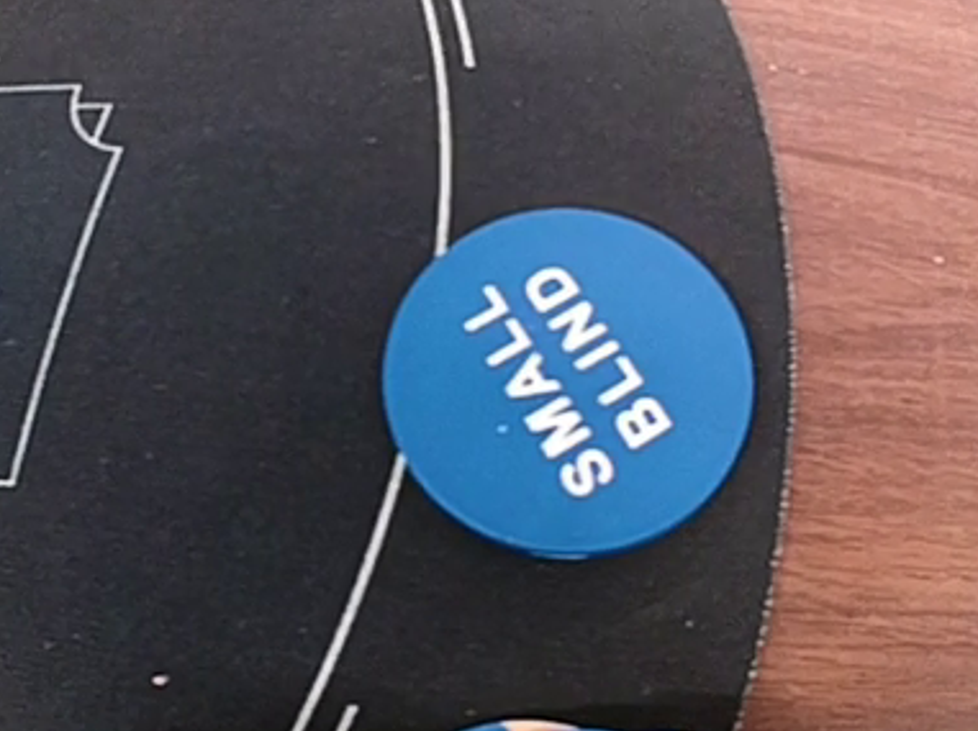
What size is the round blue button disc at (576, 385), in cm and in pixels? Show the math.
Physical span ≈ 4.9 cm
Endpoints: (404, 300), (733, 464)
Apparent span = √((733 − 404)² + (464 − 300)²) = 368 px
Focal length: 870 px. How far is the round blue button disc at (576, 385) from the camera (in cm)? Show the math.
Distance = focal length × physical span ÷ apparent span = 870 × 4.9 ÷ 368 = 11.6 cm
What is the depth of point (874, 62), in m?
0.132
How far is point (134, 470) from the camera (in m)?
0.117
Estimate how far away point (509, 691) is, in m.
0.103
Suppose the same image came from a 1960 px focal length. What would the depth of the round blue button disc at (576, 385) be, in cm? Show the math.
Distance = focal length × physical span ÷ apparent span = 1960 × 4.9 ÷ 368 = 26.1 cm
